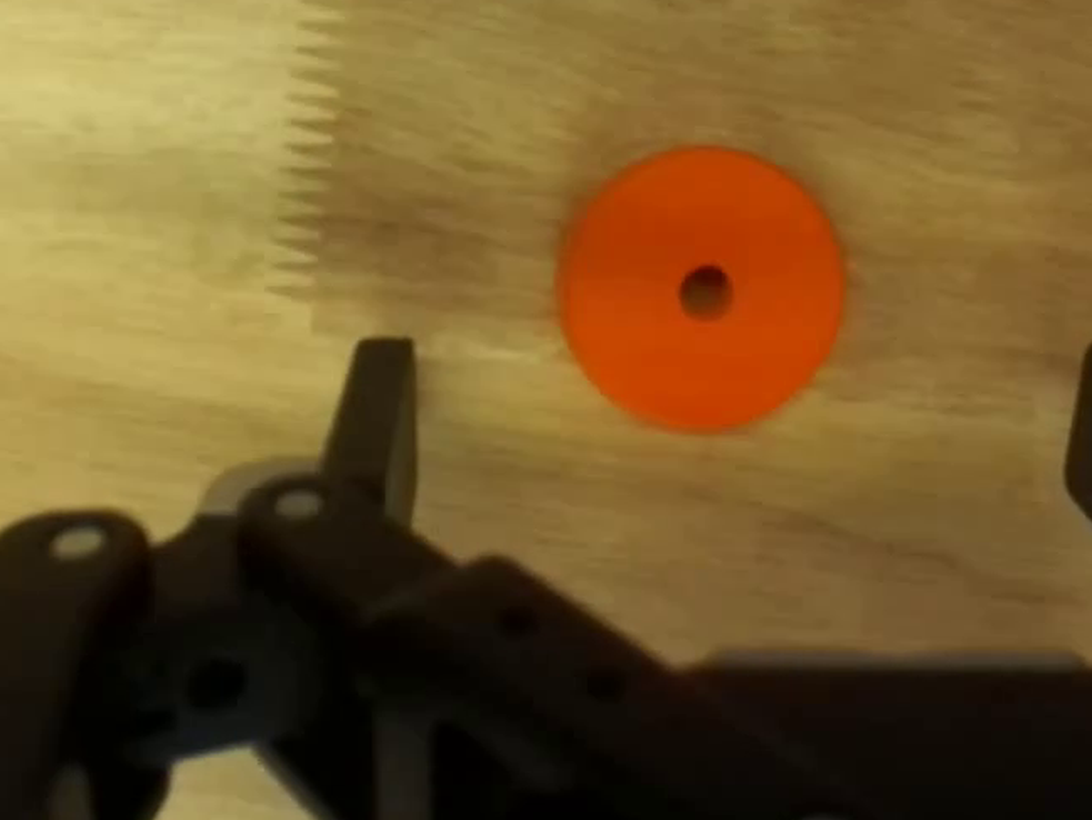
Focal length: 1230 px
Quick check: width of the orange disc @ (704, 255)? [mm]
36 mm.

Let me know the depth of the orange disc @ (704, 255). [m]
0.157 m.

